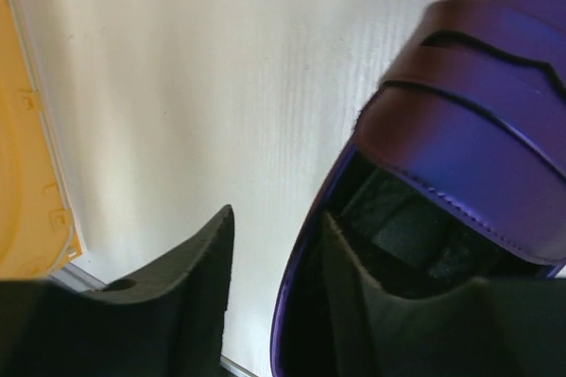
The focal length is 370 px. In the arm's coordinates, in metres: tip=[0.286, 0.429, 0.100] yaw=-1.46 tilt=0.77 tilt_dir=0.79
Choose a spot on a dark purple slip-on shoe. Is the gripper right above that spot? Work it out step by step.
Dark purple slip-on shoe: pixel (454, 184)
Spot straight below the gripper: (352, 160)
Error right in the picture ≈ 0.065 m
Error up in the picture ≈ 0.029 m, ignoring height (the point only appears below the landing spot because of the viewpoint)
Picture right, in the arm's axes = (cos(yaw), sin(yaw)) = (cos(-1.46), sin(-1.46)) = (0.111, -0.994)
Picture up, in the arm's axes = (-sin(yaw), cos(yaw)) = (0.994, 0.111)
Move = error right × picture right + error up × picture up = 0.065 × (0.111, -0.994) + 0.029 × (0.994, 0.111) = (0.036, -0.061) m
New position = tip + move = (0.286, 0.429) + (0.036, -0.061) = (0.322, 0.368) m
Distance to move = √(0.036² + (-0.061)²) = 0.071 m
Lined up (within 0.02 m)? 0.071 ≥ 0.02, so no
